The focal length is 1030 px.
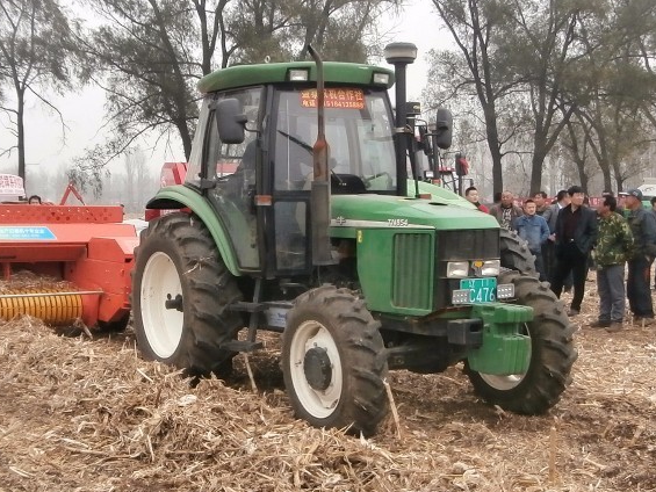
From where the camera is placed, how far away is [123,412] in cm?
602

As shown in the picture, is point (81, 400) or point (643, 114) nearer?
point (81, 400)

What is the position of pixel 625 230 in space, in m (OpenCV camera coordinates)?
(3.13, -0.15, 11.14)

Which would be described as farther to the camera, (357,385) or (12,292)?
(12,292)

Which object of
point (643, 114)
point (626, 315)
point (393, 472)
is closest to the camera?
point (393, 472)

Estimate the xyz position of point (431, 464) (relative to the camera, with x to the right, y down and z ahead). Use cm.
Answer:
(50, 106, 499)

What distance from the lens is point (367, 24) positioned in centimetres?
2802

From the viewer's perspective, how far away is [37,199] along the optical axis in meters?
11.7

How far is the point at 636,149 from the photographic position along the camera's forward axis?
33721 mm

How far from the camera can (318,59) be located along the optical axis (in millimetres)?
6057

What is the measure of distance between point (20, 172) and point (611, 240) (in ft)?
66.5

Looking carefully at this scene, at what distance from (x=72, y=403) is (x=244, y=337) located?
132 cm

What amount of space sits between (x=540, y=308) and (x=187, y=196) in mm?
2709

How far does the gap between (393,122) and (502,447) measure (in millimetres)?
2393

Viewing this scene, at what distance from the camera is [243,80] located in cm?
693

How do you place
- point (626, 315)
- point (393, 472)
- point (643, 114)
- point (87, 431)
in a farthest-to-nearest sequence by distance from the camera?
point (643, 114) > point (626, 315) > point (87, 431) > point (393, 472)

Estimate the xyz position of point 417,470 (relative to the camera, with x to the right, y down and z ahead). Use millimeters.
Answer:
(417, 1055, 4810)

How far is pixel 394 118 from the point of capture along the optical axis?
706 cm

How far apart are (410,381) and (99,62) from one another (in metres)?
21.2

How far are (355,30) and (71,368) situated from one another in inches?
850

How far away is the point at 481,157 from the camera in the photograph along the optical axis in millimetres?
36151

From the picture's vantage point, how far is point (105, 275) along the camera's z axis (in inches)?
366
